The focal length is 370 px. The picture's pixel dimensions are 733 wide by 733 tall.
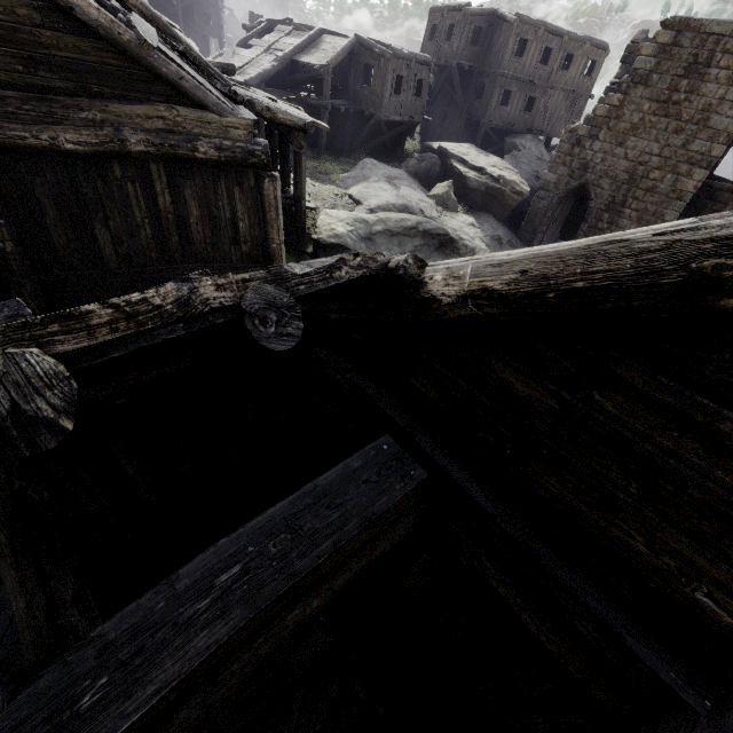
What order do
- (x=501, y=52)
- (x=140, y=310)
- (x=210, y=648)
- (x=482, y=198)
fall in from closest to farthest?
1. (x=140, y=310)
2. (x=210, y=648)
3. (x=482, y=198)
4. (x=501, y=52)

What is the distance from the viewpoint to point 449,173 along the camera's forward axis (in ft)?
67.6

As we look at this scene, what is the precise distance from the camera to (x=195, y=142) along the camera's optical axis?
6.82 metres

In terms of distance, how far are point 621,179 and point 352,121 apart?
15049 mm

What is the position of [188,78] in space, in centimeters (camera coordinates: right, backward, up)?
(-309, -636, 500)

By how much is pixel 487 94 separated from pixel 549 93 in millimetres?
5213

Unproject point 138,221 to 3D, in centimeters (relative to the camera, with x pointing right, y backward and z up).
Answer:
(-451, -724, 286)

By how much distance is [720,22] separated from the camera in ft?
42.2

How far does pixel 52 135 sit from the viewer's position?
19.8 feet

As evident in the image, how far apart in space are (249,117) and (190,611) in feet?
27.6

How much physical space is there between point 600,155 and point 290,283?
67.1 feet

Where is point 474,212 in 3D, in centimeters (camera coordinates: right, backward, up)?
(565, -1912, 804)

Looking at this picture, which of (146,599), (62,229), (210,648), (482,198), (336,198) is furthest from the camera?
(482,198)

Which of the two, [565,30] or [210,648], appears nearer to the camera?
[210,648]

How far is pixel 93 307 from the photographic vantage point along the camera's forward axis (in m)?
1.20

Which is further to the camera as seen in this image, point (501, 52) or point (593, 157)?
point (501, 52)

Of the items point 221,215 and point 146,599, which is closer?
point 146,599

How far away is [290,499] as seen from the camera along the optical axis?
2.01 m

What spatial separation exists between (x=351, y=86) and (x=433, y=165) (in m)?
6.85

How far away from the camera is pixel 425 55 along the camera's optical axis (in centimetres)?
2172

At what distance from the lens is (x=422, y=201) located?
677 inches

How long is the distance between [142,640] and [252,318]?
137 centimetres

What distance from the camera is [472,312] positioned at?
6.09ft
